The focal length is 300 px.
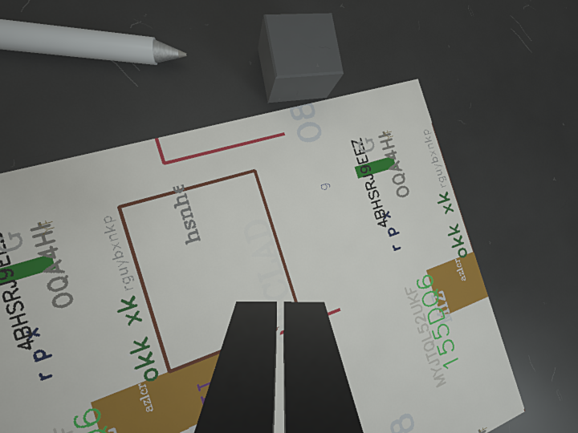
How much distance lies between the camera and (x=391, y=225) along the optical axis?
0.569 ft

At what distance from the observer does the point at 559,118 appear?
20.6 centimetres

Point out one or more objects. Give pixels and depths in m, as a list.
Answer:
- marker (83, 43): 0.137 m
- block (299, 56): 0.141 m

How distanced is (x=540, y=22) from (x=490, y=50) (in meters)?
0.05

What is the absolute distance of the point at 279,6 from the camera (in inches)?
6.70

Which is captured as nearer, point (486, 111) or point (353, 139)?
point (353, 139)

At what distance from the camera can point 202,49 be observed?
6.27 inches

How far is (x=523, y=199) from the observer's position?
0.637 ft

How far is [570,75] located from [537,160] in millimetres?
70

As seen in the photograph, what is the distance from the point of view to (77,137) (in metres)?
0.14

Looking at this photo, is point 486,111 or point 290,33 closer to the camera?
point 290,33

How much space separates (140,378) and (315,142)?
145 millimetres

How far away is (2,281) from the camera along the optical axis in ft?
0.44

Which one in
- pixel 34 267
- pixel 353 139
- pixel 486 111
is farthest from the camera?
pixel 486 111

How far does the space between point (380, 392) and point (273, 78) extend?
171 millimetres

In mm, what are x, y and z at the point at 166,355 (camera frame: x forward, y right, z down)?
(144, -58, 66)

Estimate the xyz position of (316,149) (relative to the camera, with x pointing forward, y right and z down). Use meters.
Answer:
(0.168, 0.015, -0.037)

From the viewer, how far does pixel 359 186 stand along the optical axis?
0.17 meters
